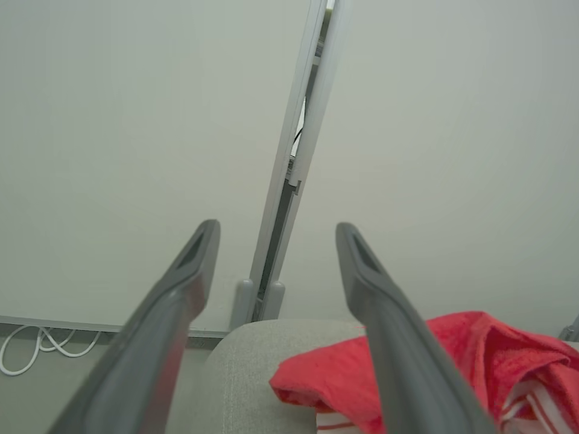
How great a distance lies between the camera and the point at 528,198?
791mm

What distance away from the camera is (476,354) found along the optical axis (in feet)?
0.71

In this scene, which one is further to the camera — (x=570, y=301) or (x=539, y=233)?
(x=570, y=301)

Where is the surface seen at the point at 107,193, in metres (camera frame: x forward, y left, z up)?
(0.573, 0.364, 0.048)

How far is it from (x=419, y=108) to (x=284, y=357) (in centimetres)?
57.3

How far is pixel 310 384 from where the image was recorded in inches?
9.28

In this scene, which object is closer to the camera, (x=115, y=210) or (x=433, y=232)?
(x=115, y=210)

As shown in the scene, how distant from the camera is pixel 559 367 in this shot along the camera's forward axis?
0.20 metres

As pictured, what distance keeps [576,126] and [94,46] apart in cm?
110.8

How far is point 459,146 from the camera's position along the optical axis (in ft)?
2.28

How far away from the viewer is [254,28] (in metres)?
0.53

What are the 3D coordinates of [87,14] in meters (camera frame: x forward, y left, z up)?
(0.468, 0.340, 0.342)

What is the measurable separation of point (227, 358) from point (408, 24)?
2.215 ft

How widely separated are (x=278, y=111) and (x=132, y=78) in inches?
10.77

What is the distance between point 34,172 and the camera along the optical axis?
0.53 m

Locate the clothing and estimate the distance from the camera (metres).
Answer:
(474, 355), 0.218 metres

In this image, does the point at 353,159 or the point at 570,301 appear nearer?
the point at 353,159

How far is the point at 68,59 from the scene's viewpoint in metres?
0.48
